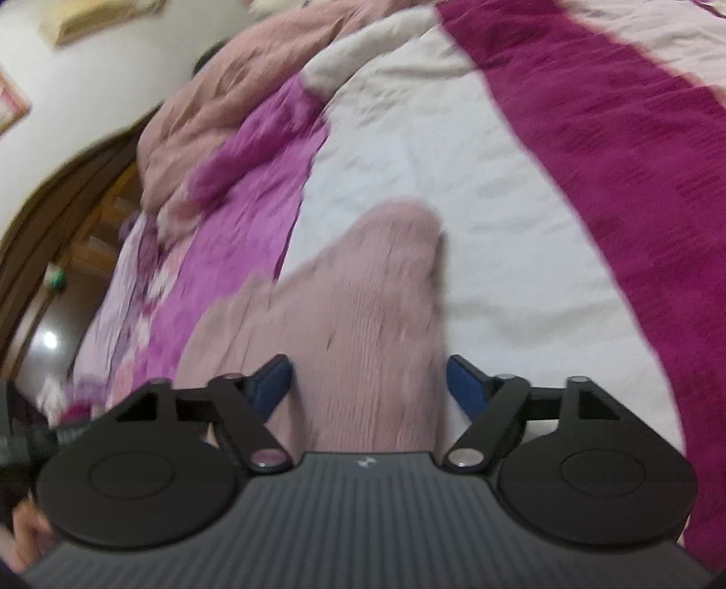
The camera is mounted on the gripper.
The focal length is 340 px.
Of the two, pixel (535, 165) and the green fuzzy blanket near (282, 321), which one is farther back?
not in frame
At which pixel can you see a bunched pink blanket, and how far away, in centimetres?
(226, 91), 76 cm
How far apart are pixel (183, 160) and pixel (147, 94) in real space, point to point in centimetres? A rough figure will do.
158
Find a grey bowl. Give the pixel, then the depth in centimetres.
not found
